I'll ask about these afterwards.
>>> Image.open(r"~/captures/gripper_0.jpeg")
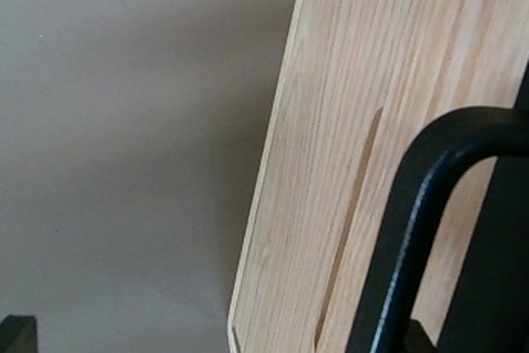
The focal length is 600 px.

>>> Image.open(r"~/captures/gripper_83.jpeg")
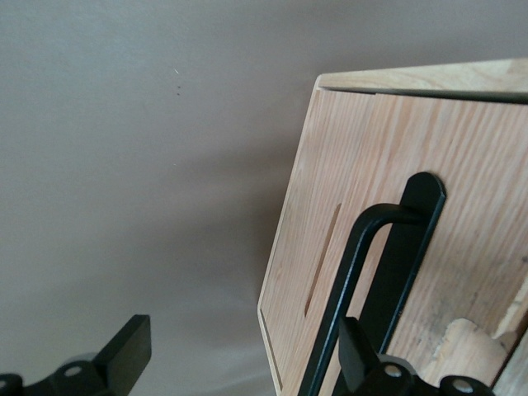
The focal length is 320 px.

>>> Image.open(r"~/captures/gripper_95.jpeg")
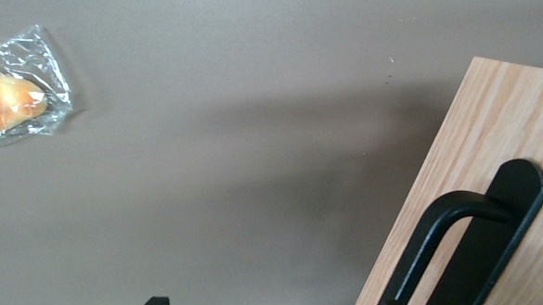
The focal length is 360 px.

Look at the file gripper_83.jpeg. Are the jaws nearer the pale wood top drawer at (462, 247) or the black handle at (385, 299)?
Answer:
the black handle
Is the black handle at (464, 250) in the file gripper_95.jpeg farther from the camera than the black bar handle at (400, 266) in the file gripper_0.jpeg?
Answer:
yes
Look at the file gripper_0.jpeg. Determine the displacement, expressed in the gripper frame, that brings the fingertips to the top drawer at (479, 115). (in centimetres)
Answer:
5.8 centimetres right, then 5.7 centimetres up, then 3.4 centimetres back
